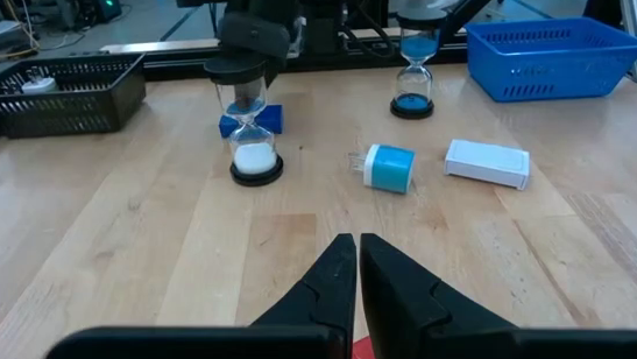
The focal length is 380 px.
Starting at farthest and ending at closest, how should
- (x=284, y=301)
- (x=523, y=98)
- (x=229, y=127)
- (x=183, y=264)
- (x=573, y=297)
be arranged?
(x=523, y=98)
(x=229, y=127)
(x=183, y=264)
(x=573, y=297)
(x=284, y=301)

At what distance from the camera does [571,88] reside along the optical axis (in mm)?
394

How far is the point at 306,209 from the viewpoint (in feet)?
0.944

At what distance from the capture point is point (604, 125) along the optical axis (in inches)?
14.14

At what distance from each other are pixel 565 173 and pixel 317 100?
255 millimetres

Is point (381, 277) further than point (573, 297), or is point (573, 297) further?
point (573, 297)

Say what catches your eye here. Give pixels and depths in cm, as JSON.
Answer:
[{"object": "light-blue plug", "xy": [389, 167], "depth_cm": 28.2}, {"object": "white block", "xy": [487, 161], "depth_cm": 29.5}]

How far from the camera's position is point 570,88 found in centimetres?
39.4

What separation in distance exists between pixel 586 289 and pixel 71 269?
1.066ft

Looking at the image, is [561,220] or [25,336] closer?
[25,336]

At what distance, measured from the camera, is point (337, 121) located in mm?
392

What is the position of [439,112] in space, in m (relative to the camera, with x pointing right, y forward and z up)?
(0.128, 0.398, 0.071)

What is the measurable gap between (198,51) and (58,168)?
262 millimetres

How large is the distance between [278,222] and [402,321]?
0.706 feet

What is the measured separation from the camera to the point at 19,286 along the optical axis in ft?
0.797

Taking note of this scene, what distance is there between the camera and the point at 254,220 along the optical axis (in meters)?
0.281

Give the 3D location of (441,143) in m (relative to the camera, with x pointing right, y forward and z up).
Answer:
(0.114, 0.348, 0.033)

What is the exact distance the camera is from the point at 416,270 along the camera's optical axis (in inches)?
3.13
